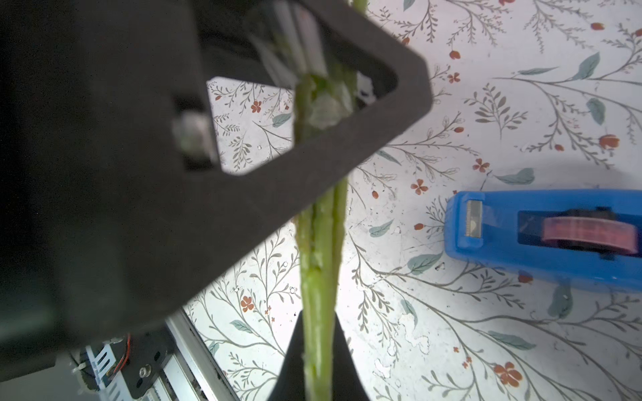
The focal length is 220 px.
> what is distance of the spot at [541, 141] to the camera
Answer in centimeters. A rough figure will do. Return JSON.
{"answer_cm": 19}
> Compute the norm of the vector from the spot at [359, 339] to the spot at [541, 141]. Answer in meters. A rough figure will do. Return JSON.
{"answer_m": 0.23}
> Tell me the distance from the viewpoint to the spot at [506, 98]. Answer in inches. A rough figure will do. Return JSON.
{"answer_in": 8}
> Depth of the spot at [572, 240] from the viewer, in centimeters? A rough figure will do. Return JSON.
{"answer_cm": 14}
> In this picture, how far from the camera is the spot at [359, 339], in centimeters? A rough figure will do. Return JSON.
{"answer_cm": 20}
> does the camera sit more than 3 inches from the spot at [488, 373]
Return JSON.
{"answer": true}
